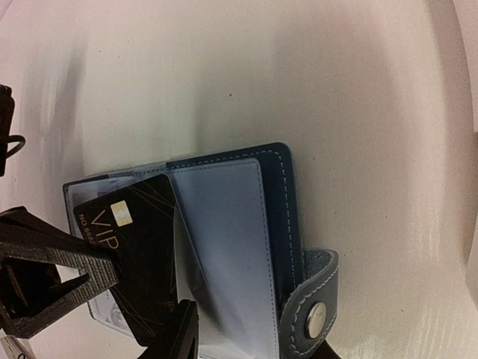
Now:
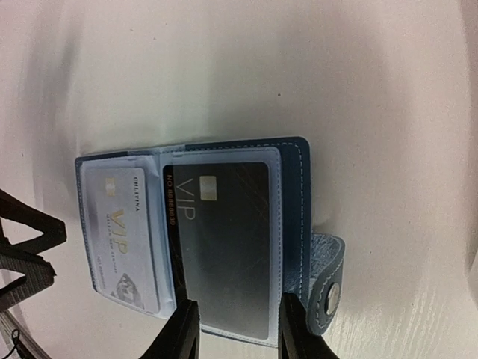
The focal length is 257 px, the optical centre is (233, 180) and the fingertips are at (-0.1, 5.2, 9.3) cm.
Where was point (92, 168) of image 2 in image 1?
[77, 193]
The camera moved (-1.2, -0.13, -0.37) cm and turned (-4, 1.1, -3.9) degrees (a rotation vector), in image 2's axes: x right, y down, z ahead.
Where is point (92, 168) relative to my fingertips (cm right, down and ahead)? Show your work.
Same point in image 1: (77, 193)
Lens distortion: too large to triangulate
Depth ~ 14.4 cm
Right of the camera ~ -8.8 cm
Down from the camera ~ -0.7 cm
Offset = (right, down, depth) - fingertips = (-8.8, -0.7, 14.4) - (-0.1, 5.2, 9.3) = (-8.7, -5.9, 5.1) cm
Between the fingers? no
